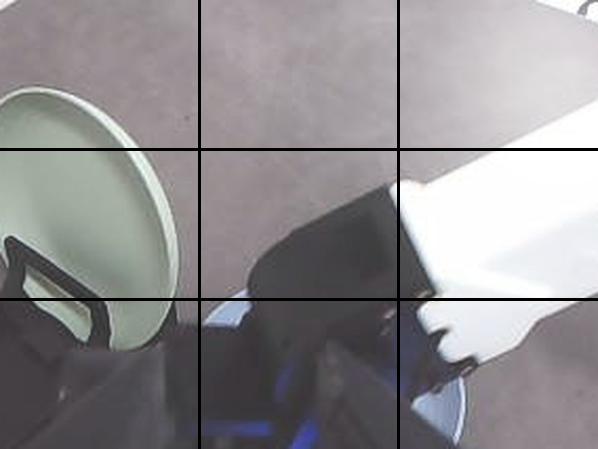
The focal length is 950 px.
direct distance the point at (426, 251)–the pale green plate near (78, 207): 38.8 centimeters
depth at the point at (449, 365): 40.1 centimeters
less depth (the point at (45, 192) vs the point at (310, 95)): the point at (45, 192)
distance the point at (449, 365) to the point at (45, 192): 39.8 centimeters
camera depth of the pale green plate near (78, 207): 68.8 centimeters
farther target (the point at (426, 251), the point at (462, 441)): the point at (462, 441)
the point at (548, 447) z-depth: 66.9 centimeters
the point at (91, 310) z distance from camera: 66.7 centimeters
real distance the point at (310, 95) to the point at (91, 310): 35.3 centimeters
